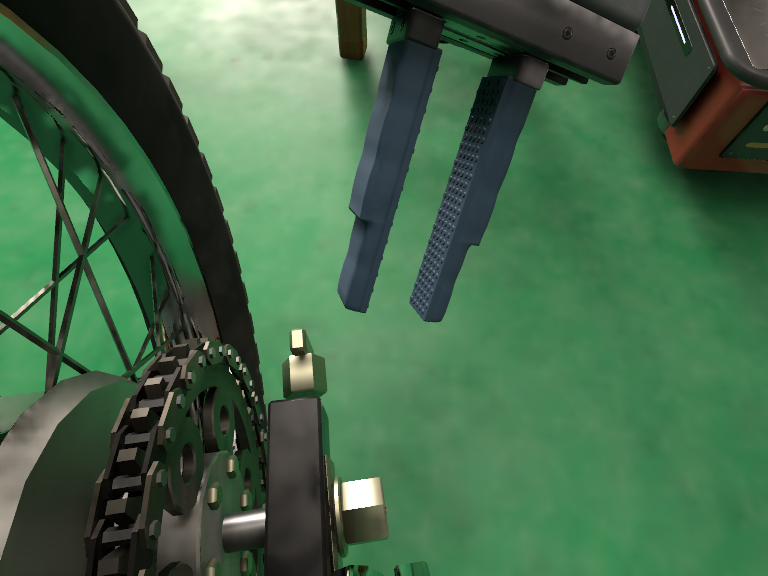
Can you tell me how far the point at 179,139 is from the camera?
30.8 centimetres

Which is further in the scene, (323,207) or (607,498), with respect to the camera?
(323,207)

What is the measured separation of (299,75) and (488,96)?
677 mm

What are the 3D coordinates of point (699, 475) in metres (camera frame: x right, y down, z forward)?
(0.343, 0.204, 0.485)

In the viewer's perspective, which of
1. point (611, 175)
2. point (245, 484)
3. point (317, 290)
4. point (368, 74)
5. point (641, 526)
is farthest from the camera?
point (368, 74)

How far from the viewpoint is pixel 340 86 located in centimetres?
77.2

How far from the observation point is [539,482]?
48.1cm

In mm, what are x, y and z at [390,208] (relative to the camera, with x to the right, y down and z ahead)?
(3, -36, 200)

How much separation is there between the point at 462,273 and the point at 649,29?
0.514 metres

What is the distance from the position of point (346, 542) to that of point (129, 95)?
260mm

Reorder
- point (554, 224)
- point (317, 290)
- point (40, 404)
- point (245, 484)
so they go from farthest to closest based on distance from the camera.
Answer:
point (554, 224), point (317, 290), point (245, 484), point (40, 404)

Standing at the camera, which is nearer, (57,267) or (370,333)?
(57,267)

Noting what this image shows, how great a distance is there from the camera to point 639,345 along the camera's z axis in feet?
1.820

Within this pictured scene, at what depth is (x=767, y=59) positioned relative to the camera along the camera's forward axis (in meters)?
0.516

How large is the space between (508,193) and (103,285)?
1.895ft

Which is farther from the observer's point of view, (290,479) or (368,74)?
(368,74)

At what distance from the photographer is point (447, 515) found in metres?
0.466

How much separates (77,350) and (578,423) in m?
0.604

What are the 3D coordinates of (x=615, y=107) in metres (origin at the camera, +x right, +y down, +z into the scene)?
(0.390, -0.304, 0.752)

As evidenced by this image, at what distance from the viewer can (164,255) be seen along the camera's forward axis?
1.111ft

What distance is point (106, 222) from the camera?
0.317 metres

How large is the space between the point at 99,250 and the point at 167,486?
57.8cm

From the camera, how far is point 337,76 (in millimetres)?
784
